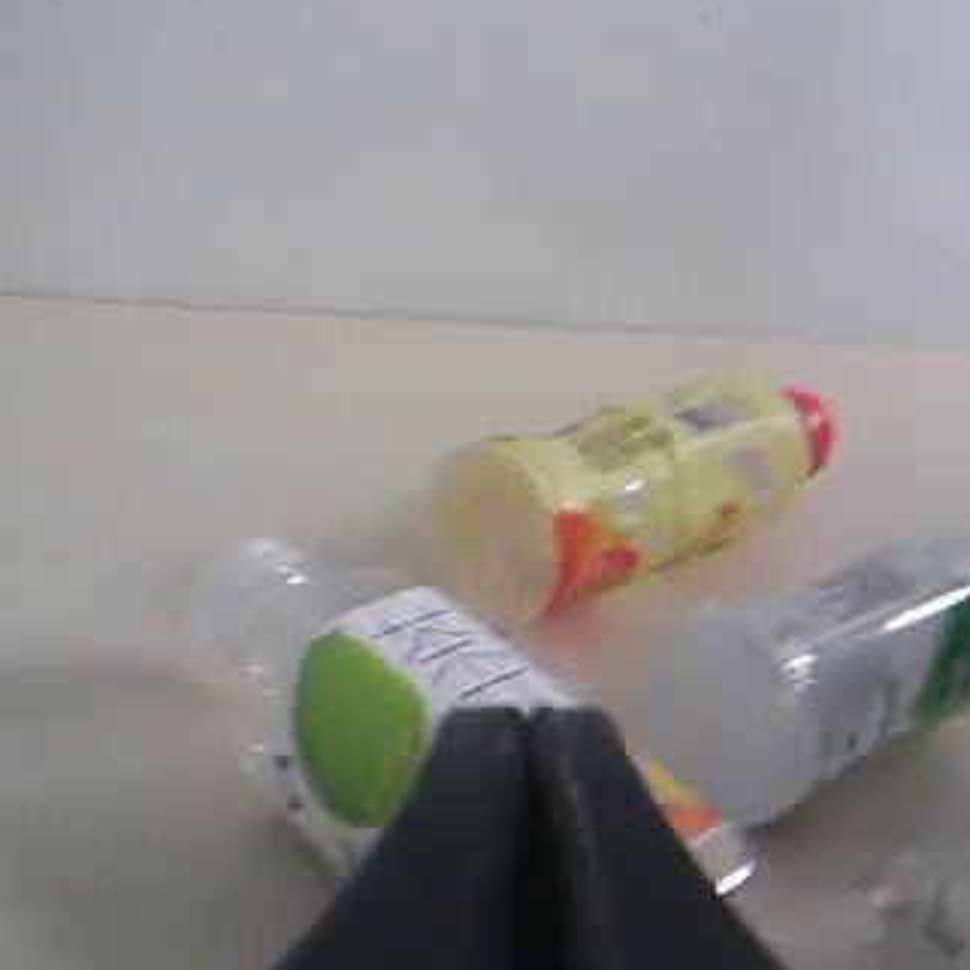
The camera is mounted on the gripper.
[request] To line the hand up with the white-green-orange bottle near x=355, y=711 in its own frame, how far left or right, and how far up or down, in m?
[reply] The gripper should go 0.043 m left and 0.126 m down.
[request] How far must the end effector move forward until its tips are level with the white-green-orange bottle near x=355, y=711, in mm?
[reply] Approximately 221 mm.
